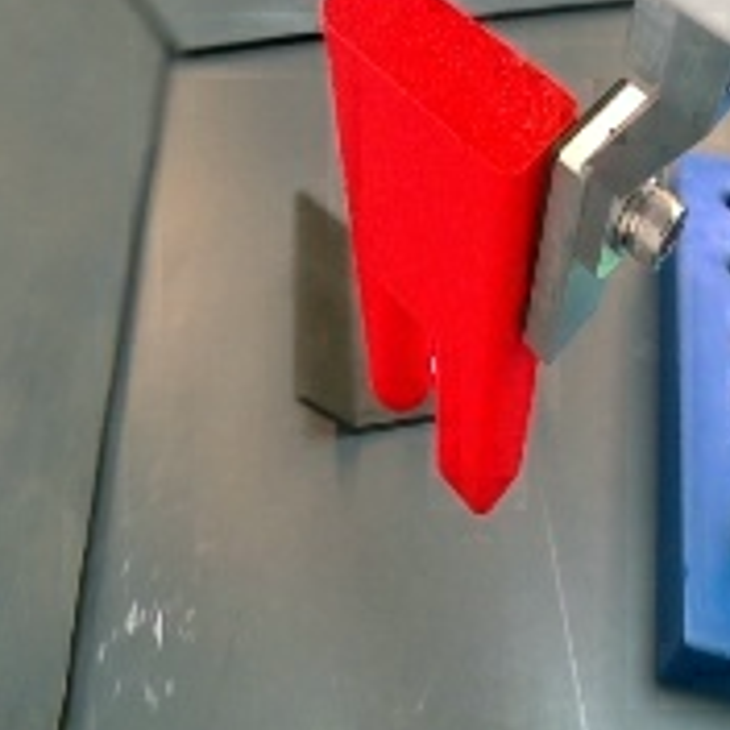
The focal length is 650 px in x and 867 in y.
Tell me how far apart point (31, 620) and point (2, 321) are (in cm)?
12.8

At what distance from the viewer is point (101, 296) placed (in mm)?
424

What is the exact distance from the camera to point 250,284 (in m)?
0.440

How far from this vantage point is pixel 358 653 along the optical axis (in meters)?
0.327

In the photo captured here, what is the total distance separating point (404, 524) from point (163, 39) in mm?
389

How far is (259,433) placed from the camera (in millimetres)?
389

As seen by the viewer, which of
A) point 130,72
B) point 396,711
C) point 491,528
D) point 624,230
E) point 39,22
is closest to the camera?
point 624,230

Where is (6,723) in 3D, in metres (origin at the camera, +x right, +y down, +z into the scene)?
(-0.162, 0.122, 0.308)

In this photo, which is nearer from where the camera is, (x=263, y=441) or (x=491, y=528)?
(x=491, y=528)

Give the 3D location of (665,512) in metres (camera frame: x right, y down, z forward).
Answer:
(0.152, 0.056, 0.318)

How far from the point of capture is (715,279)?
0.337 metres

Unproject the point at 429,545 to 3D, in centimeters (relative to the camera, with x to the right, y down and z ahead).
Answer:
(3.5, 7.2, 34.7)

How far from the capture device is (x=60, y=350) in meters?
0.393

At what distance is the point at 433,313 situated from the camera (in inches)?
5.79

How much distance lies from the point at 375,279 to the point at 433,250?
0.115 ft

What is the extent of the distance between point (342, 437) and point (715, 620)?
20.5 cm

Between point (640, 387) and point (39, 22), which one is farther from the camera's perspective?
point (39, 22)

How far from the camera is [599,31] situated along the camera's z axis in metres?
0.517

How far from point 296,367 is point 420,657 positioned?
0.131 meters

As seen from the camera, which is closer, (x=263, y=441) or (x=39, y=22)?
(x=263, y=441)

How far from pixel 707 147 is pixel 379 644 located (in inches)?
13.75

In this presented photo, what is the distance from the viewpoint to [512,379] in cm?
14.9

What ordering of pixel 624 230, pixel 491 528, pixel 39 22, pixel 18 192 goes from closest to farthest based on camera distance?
pixel 624 230 < pixel 491 528 < pixel 18 192 < pixel 39 22
